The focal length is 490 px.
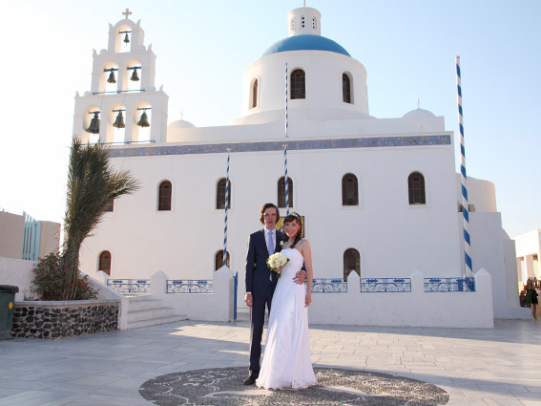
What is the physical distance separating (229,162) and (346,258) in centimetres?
523

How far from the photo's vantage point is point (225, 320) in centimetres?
1278

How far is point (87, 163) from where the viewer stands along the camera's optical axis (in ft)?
32.7

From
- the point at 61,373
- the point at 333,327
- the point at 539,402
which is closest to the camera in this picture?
the point at 539,402

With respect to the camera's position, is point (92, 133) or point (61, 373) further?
point (92, 133)

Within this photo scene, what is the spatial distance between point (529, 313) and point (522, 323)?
167cm

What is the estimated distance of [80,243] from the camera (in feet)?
32.2

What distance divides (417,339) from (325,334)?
1.84 metres

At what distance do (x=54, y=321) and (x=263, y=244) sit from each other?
534 centimetres

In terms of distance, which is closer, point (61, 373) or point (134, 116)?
point (61, 373)

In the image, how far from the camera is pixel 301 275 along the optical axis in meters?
4.76

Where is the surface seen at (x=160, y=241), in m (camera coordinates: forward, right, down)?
(17.25, -3.85, 1.34)

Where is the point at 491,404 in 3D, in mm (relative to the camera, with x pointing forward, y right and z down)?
(4031, 1830, 1664)

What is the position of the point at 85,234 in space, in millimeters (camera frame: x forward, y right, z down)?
(9924, -3732, 635)

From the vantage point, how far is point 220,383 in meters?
4.74

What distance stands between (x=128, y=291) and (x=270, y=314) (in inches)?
407

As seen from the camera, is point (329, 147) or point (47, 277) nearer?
point (47, 277)

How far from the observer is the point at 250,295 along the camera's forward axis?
492 cm

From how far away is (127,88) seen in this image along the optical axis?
18.0m

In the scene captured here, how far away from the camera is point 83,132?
1811 centimetres

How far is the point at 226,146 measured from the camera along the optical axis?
686 inches

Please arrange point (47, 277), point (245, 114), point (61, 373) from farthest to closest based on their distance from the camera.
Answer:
1. point (245, 114)
2. point (47, 277)
3. point (61, 373)

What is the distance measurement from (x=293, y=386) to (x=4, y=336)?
231 inches
